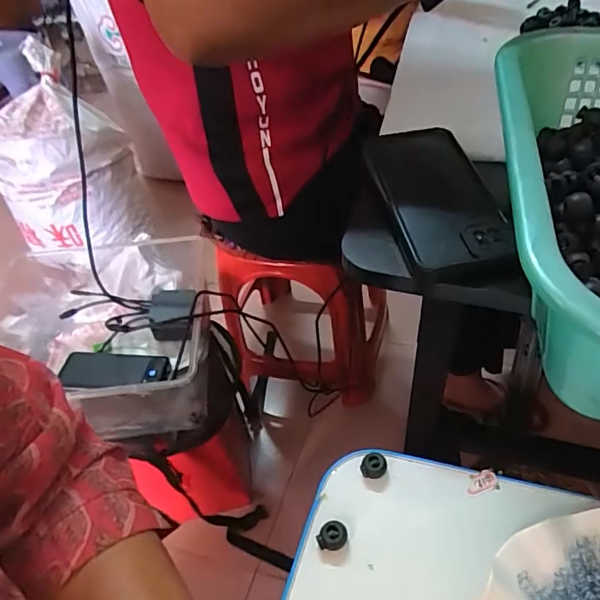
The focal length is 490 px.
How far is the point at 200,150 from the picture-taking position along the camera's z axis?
0.708 meters

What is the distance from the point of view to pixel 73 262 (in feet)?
4.715

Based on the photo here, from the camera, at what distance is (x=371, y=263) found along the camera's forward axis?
1.119ft

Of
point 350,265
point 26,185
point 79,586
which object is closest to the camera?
point 79,586

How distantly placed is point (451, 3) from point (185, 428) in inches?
27.35

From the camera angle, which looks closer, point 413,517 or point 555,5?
point 413,517

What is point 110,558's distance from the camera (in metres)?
0.283

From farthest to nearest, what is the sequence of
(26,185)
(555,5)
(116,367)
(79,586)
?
(26,185) > (116,367) > (555,5) > (79,586)

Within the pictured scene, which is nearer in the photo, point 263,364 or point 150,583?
point 150,583

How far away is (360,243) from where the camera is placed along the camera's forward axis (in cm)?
36.1

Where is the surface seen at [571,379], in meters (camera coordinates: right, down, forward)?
(0.131, 0.039, 0.218)

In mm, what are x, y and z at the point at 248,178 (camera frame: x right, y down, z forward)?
(-66, -167, 719)

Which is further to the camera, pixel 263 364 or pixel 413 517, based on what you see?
pixel 263 364

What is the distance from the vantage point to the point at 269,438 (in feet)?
3.700

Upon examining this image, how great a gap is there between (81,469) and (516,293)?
30.1 centimetres

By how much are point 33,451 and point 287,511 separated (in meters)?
0.763

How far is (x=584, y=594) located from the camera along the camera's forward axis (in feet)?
0.811

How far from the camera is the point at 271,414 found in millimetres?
1120

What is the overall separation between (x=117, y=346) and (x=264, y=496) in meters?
0.420

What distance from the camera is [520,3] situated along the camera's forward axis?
0.655 m

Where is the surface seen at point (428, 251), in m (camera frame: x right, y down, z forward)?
(0.090, -0.032, 0.333)

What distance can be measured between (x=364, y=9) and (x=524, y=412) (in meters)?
0.380

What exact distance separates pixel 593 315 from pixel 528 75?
0.234 meters
